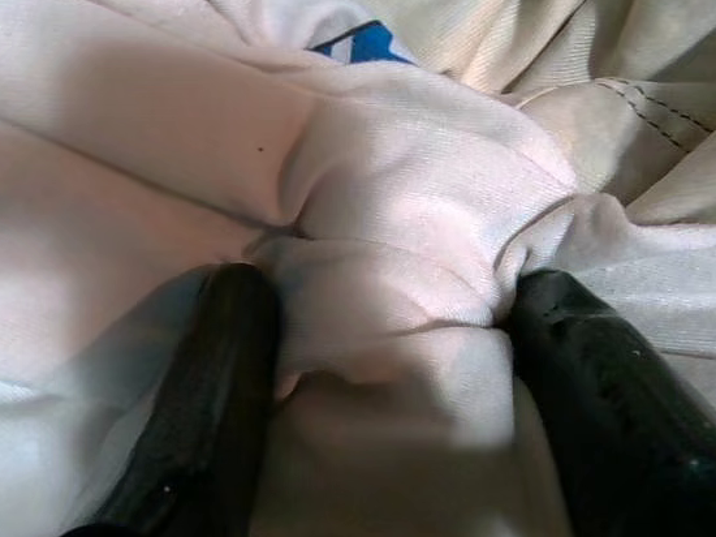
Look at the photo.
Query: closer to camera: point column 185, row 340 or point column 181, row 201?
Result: Point column 185, row 340.
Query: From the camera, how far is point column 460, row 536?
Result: 7.2 cm.
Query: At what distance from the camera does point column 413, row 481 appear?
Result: 7.5 cm.
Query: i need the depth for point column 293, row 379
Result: 8.1 cm.
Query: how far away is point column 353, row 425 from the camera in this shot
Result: 7.7 cm.
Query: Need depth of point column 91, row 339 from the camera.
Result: 8.8 cm.
